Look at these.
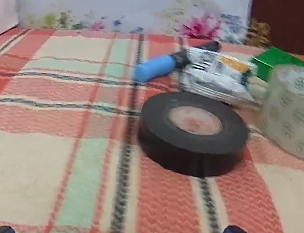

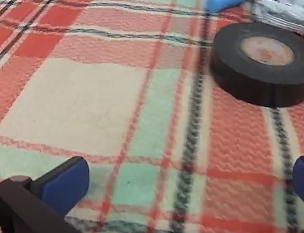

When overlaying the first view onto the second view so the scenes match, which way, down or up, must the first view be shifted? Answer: up
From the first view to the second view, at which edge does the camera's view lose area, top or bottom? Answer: top
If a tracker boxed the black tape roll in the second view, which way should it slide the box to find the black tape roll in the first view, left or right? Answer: left
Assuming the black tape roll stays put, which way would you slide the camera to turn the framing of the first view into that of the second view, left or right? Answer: left
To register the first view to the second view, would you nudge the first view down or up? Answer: up
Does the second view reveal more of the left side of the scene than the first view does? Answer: yes
